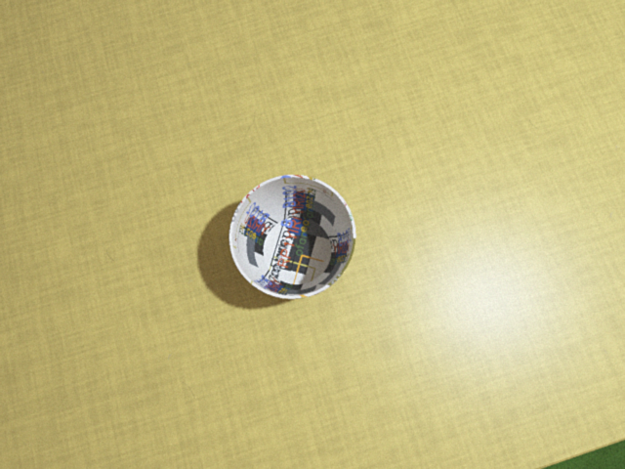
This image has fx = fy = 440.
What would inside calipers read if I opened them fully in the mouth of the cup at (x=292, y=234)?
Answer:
7.3 centimeters.
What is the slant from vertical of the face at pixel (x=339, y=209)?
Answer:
6°.
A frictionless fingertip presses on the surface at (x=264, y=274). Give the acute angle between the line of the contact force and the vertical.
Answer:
68°.
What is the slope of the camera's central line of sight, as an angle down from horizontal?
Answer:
78°.
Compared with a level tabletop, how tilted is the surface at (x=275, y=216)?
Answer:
65°.
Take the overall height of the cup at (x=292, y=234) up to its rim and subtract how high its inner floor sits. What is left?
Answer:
5.3 centimeters.
